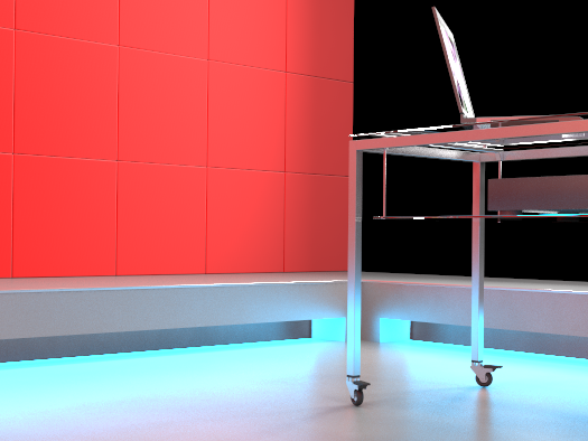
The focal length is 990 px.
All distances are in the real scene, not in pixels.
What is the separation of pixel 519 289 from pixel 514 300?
45 mm

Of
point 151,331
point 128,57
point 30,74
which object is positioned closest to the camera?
point 151,331

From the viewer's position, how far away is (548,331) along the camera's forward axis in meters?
3.54

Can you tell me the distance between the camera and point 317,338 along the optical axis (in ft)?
13.8

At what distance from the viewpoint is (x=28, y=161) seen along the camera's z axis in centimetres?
397

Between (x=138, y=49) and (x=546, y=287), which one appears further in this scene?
(x=138, y=49)

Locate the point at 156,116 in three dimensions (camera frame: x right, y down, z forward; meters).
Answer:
(-0.62, -0.46, 4.41)

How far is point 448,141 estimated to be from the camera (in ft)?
7.67

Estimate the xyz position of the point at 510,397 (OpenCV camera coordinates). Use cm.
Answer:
(58, 48, 272)

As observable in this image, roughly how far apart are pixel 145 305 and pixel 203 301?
0.85ft

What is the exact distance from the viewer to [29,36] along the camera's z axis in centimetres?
397

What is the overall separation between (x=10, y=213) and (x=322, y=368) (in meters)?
1.49

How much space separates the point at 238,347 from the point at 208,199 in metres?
1.02

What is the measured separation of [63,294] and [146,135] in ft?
4.44

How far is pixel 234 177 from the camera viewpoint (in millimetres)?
4733

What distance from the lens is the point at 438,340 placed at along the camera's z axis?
413cm

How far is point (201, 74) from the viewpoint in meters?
4.59

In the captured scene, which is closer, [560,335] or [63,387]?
[63,387]

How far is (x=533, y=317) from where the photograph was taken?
11.7 ft

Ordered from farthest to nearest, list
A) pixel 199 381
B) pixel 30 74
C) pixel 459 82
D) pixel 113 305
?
pixel 30 74, pixel 113 305, pixel 199 381, pixel 459 82

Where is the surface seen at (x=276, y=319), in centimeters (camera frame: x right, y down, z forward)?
(-7, 38, 382)

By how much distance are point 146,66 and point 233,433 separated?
2569mm

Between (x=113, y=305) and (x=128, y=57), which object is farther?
(x=128, y=57)
